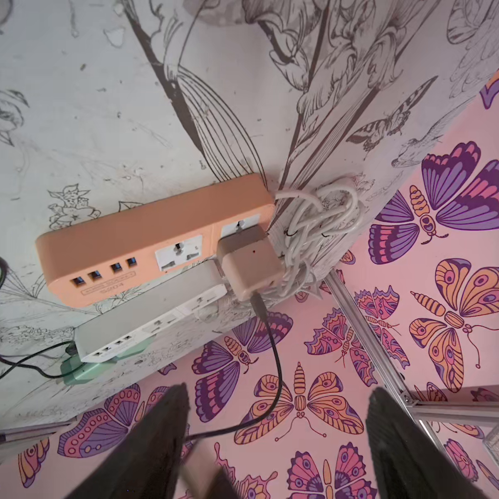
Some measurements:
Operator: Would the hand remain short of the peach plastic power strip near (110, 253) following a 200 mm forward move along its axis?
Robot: No
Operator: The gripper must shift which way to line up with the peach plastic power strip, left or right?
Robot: Left
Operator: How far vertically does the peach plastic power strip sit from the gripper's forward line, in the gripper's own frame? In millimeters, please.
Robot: 4 mm up
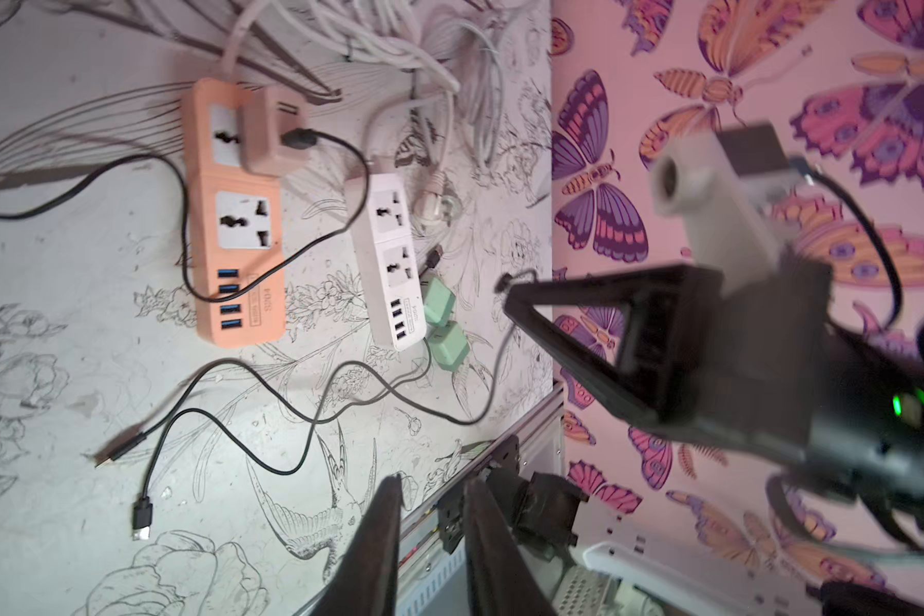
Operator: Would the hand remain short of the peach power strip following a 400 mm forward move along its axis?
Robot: No
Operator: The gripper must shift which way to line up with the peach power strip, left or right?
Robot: Left
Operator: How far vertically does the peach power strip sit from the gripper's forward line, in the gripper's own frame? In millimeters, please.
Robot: 41 mm up
